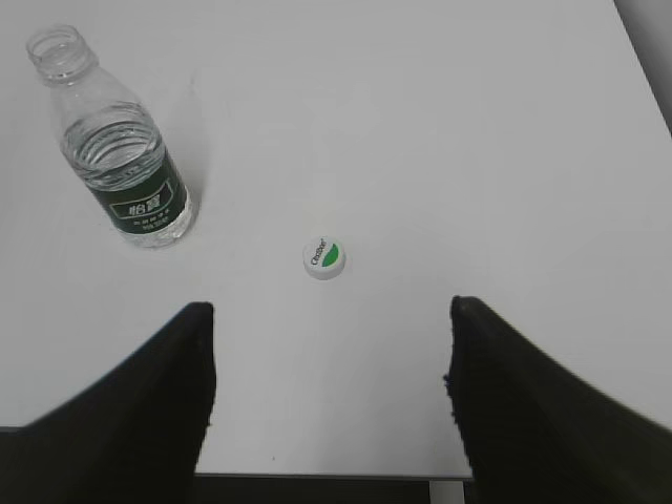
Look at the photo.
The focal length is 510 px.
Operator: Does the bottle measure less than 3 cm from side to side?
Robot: Nope
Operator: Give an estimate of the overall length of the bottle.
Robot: 16.9 cm
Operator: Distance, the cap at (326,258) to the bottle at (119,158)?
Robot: 15.1 cm
